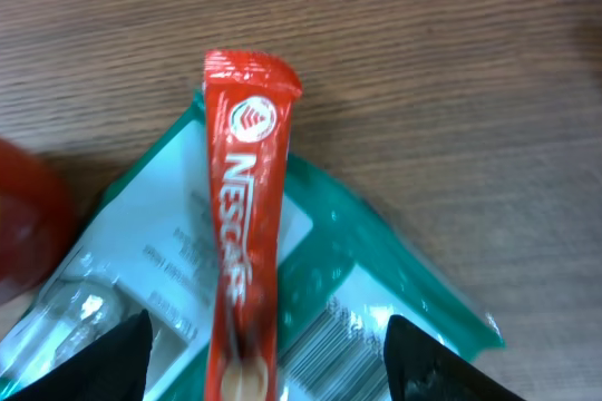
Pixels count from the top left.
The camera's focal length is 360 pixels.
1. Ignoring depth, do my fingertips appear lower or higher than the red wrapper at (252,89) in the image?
Lower.
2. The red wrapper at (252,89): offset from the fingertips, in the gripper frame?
Left: 0.005m, then up: 0.056m, then forward: 0.044m.
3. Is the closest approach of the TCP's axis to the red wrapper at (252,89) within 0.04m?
No.
